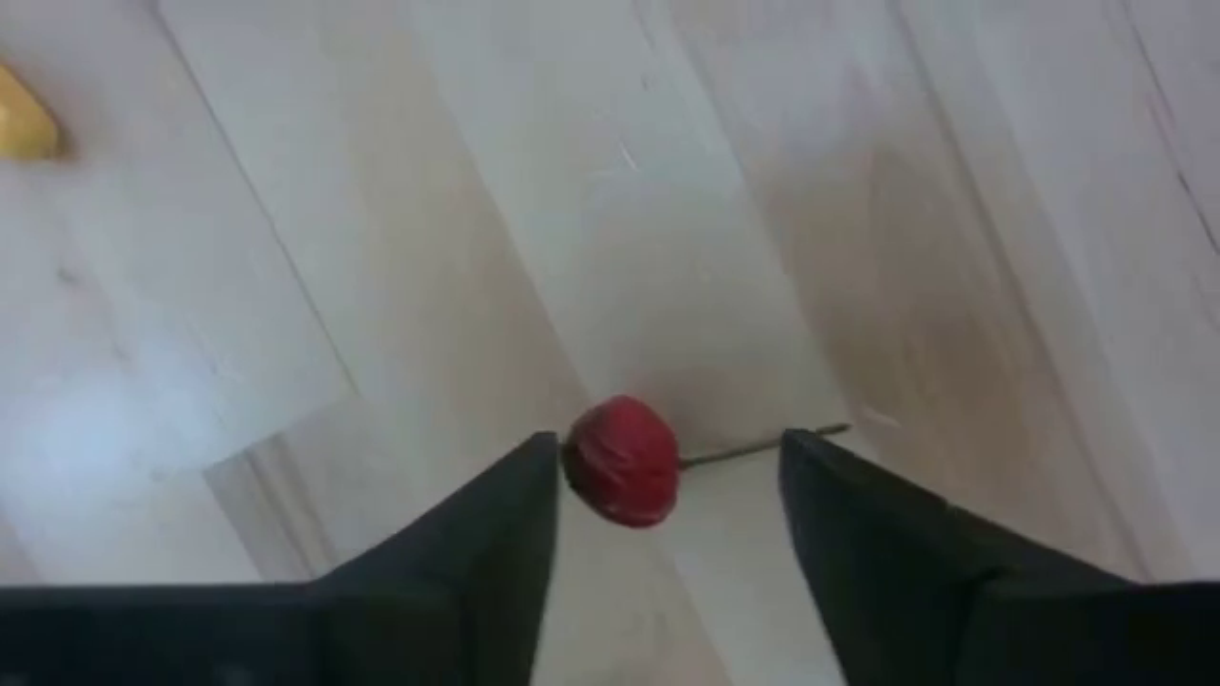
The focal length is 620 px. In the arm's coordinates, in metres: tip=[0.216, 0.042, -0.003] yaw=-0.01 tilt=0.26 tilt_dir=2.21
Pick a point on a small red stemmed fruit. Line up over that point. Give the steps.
Small red stemmed fruit: pixel (622, 460)
Where the gripper would land: (671, 451)
Error right in the picture ~ -0.008 m
Error up in the picture ~ 0.000 m
Picture right, in the arm's axes = (cos(yaw), sin(yaw)) = (cos(-0.01), sin(-0.01)) = (1.000, -0.010)
Picture up, in the arm's axes = (-sin(yaw), cos(yaw)) = (0.010, 1.000)
Move = error right * picture right + error up * picture up = -0.008 * (1.000, -0.010) + 0.000 * (0.010, 1.000) = (-0.008, 0.000) m
New position = tip + move = (0.216, 0.042) + (-0.008, 0.000) = (0.208, 0.042) m
Length of the move = sqrt((-0.008)**2 + 0.000**2) = 0.008 m
Lined up already (within 0.02 m)? 0.008 < 0.02, so yes
